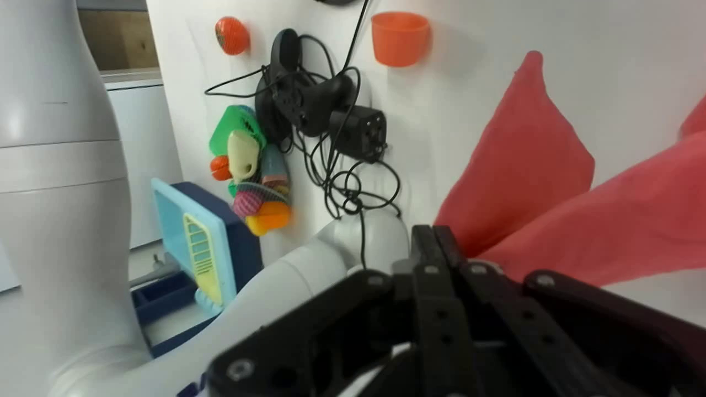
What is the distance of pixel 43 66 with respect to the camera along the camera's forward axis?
0.990ft

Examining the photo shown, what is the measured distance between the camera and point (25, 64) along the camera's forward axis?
29.6cm

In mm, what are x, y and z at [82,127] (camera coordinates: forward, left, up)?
(309, 208, 55)

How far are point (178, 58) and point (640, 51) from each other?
0.916 m

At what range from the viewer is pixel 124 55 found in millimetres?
2341

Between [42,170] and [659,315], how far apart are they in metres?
0.365

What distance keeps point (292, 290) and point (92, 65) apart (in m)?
0.275

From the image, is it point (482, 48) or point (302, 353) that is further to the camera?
point (482, 48)

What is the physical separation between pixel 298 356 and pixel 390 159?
44.0cm

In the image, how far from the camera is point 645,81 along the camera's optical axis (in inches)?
11.55

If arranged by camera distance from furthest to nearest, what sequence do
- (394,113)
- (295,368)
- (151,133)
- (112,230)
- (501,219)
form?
(151,133), (394,113), (112,230), (501,219), (295,368)

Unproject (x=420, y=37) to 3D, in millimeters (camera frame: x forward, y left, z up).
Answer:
(406, -66, 162)

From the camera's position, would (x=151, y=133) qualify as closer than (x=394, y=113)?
No

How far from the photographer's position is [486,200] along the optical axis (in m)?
0.172

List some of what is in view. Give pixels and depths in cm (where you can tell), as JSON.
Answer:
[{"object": "orange cup", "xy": [400, 41], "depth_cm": 40.0}, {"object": "shirt", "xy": [624, 220]}]

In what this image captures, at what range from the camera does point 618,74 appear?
304 millimetres

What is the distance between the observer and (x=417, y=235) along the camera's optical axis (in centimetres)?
15.7

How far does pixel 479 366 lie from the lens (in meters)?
0.082
